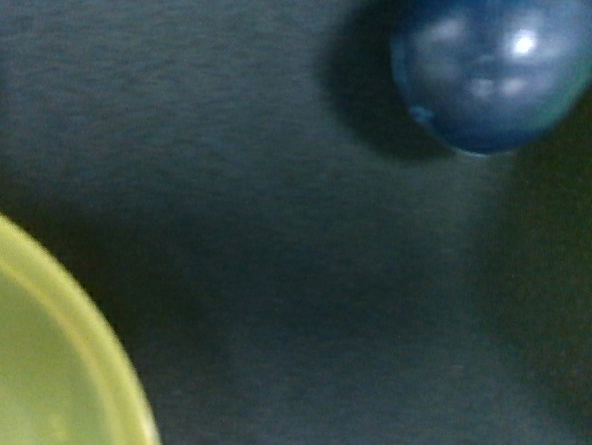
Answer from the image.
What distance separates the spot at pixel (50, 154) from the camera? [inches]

6 inches

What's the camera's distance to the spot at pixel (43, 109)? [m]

0.16 meters

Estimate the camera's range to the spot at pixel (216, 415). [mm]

157 millimeters

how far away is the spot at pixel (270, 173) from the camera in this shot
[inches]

6 inches

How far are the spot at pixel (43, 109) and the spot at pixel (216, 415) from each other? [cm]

9 centimeters

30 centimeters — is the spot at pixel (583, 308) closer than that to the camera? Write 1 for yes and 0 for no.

1

